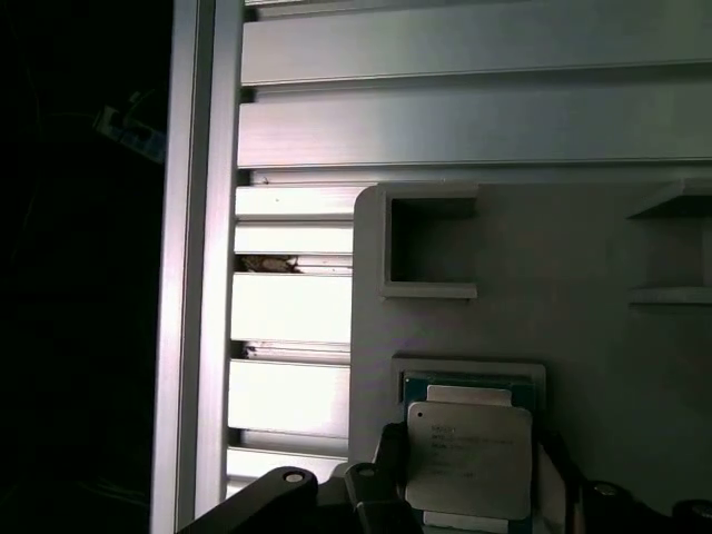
Input: Depth of the grey holder plate at (590, 335) from the viewer?
Output: 17.0 cm
Input: Could you estimate how much farther pixel (312, 219) is from the camera than the cpu at (467, 446)?
Output: 6.5 cm
Input: camera to pixel (429, 497) distance pls
Output: 13.6 cm
Input: Any idea how far pixel (191, 316) is from pixel (429, 497)?
Output: 13.3 cm
Input: Give me the depth of pixel (191, 316).
Output: 20.8 cm
